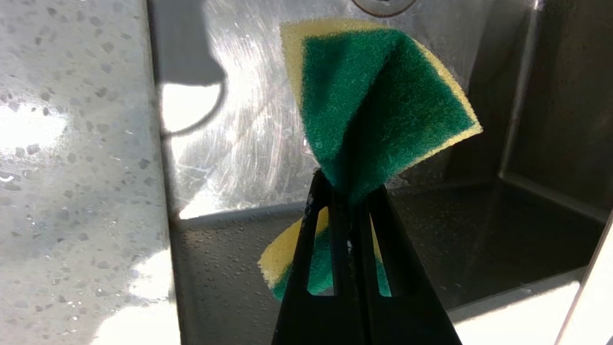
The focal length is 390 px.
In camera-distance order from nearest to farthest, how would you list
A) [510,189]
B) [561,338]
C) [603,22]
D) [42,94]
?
[42,94]
[561,338]
[603,22]
[510,189]

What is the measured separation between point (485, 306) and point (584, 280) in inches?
4.70

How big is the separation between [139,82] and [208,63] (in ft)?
0.760

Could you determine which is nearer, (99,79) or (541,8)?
(99,79)

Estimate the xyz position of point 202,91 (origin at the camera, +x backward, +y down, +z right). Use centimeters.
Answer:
(-36.7, -7.5, -9.8)

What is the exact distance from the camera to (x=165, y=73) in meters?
0.350

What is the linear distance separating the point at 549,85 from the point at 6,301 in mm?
562

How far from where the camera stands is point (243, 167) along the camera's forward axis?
15.79 inches

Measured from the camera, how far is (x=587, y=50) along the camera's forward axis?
44.8 centimetres

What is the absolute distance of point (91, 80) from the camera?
0.454 ft

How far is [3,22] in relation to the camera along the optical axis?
0.125 metres

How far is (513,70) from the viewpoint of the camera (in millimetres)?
506

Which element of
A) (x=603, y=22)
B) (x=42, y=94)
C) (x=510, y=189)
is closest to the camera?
(x=42, y=94)

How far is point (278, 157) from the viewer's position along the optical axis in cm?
41.6

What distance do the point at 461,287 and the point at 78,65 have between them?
0.309 m

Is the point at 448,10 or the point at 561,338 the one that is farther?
the point at 448,10

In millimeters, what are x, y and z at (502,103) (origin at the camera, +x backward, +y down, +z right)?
(-514, -91, 259)

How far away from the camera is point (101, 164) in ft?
0.483

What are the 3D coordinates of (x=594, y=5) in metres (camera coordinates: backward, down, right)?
(-0.438, -0.187, 0.322)

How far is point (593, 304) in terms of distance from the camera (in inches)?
14.24

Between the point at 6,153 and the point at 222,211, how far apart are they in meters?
0.271

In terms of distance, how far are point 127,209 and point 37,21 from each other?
2.81 inches

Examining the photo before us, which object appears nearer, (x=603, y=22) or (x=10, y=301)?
(x=10, y=301)
